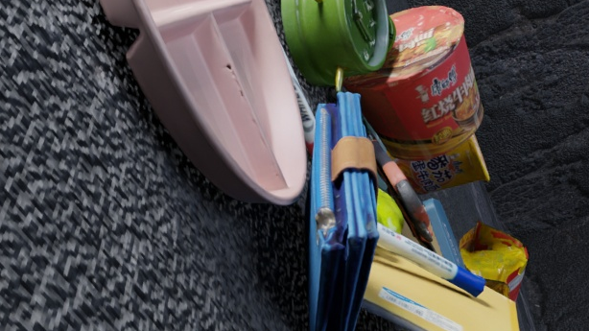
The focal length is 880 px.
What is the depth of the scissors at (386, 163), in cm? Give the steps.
Edges: (337, 87), (435, 249)
Real span across the view ≈ 17.4 cm
Apparent span = √((435 − 337)² + (249 − 87)²) = 189 px
Distance from the camera = focal length × real span ÷ apparent span = 880 × 17.4 ÷ 189 = 81.0 cm
